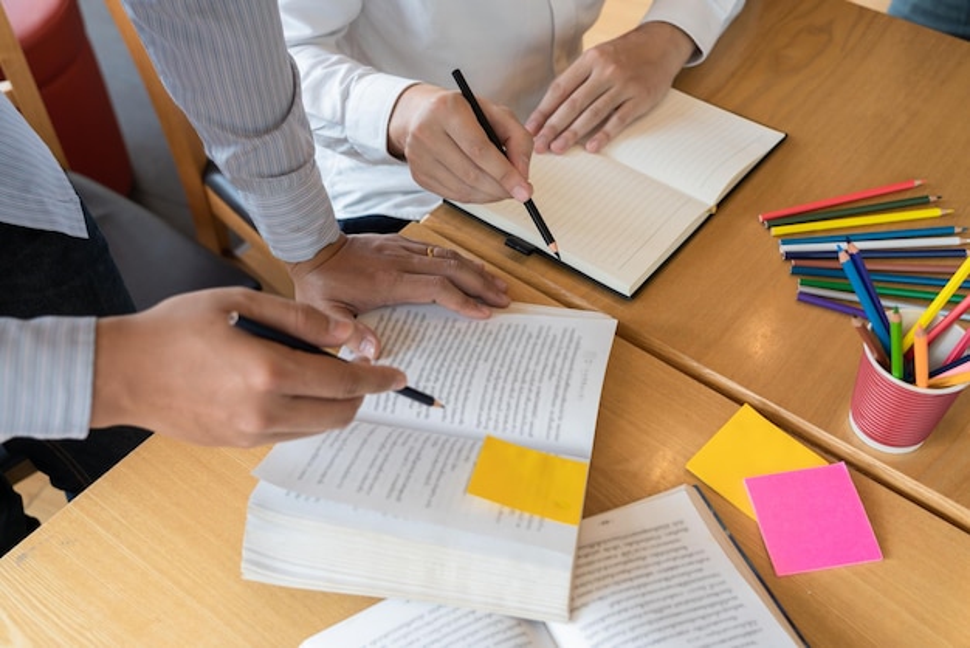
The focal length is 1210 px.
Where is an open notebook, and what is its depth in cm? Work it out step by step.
Position in the image: (636, 189)
Edge pixels: (521, 239), (775, 130)
Apparent size = sqrt((775 - 521)^2 + (239 - 130)^2) = 276 px
True size: about 25.8 cm
Distance from the camera = focal length * true size / apparent size = 1210 * 25.8 / 276 = 113.1 cm
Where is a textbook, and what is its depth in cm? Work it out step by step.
Position in the image: (431, 462)
Edge pixels: (273, 583), (614, 332)
Apparent size = sqrt((614 - 273)^2 + (583 - 332)^2) = 423 px
True size: about 31.2 cm
Distance from the camera = focal length * true size / apparent size = 1210 * 31.2 / 423 = 89.2 cm
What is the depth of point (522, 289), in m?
1.075
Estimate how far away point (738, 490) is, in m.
0.929
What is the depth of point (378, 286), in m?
1.041
